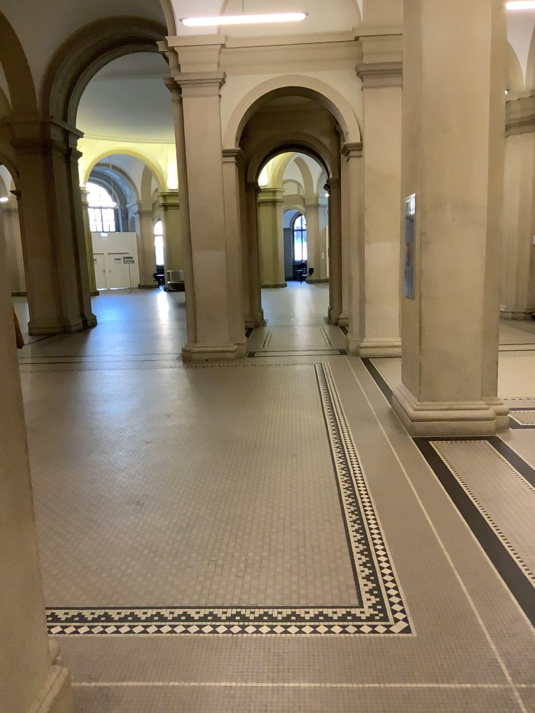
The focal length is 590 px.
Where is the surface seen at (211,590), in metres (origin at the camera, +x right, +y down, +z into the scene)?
(-0.26, 1.17, 2.87)

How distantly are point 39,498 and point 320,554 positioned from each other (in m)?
2.00

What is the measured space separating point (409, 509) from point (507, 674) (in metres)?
1.44

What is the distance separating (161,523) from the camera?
3596 mm

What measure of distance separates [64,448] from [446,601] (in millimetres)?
3414

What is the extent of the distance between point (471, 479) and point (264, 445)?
5.48 feet

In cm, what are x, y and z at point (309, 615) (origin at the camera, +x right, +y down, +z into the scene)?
(19, 119, 264)

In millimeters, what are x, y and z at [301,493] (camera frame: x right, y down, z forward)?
(234, 974, 3994)

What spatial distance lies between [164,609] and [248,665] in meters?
0.55

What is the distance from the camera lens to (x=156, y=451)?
16.0ft

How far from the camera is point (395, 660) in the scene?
2342mm

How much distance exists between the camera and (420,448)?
15.6 feet

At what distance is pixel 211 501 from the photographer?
3.91m

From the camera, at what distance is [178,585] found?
2.92 metres

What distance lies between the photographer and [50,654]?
204cm

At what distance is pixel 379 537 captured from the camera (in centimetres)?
332

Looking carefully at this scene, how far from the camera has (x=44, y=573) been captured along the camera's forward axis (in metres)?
3.04
